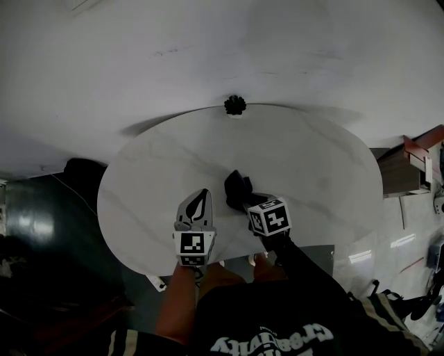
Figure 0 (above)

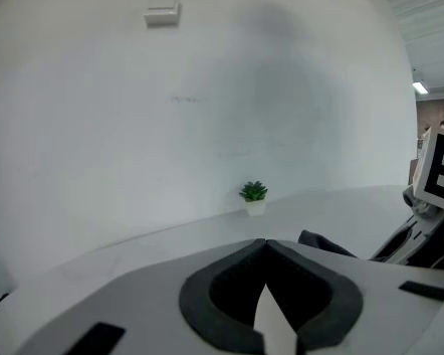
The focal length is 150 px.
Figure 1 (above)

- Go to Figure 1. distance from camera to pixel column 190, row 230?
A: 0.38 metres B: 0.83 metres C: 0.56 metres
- A
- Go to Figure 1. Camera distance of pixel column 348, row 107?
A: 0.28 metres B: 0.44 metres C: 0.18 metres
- B
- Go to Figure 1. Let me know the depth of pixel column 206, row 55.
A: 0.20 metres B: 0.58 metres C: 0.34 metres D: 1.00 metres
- C
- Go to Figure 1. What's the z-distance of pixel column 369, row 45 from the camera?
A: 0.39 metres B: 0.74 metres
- A
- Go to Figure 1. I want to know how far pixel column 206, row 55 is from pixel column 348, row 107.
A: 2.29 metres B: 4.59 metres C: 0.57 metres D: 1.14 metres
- C
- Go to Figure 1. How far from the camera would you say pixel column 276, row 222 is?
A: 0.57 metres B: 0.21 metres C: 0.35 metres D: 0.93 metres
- C
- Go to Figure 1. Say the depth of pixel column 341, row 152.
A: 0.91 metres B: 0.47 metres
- B
